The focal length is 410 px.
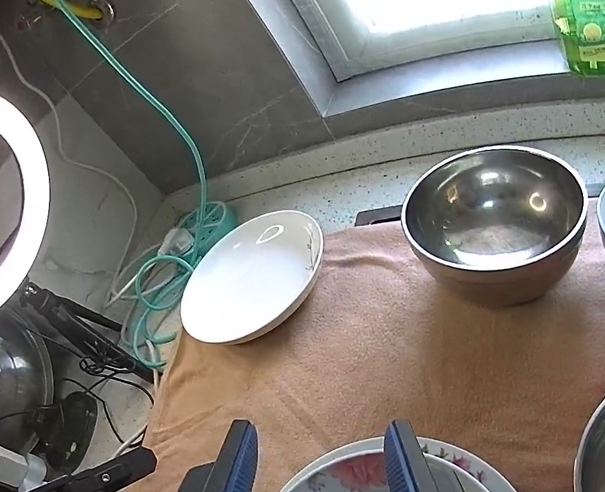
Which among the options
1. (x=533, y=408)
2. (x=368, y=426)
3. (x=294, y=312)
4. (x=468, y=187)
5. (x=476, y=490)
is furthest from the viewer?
(x=294, y=312)

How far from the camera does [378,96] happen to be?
523mm

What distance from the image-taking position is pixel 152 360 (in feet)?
1.670

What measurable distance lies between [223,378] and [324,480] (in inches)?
6.97

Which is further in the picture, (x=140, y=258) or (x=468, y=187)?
(x=140, y=258)

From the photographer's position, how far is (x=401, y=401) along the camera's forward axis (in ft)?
0.938

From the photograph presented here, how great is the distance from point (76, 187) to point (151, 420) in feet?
1.312

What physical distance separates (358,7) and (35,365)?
764 millimetres

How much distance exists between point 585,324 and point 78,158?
2.302 ft

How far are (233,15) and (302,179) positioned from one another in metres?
0.270

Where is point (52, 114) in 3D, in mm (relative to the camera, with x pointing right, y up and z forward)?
(-397, 231, 558)

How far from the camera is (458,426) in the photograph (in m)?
0.253

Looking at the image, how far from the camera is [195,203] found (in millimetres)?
724

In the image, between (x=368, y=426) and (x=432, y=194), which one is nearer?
(x=368, y=426)

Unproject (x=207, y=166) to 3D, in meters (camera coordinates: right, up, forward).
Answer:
(-0.158, 0.136, 0.673)

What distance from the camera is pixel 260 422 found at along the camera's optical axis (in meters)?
0.336

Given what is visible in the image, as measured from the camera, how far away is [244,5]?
1.438 ft

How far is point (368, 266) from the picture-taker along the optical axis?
398mm

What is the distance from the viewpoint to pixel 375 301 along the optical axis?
364mm

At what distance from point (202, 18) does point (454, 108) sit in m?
0.333

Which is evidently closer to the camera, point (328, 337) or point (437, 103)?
point (328, 337)

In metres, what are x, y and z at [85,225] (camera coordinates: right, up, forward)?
(-0.345, 0.046, 0.601)

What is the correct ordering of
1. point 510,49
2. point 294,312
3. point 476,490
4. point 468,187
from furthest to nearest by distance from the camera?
point 510,49
point 294,312
point 468,187
point 476,490
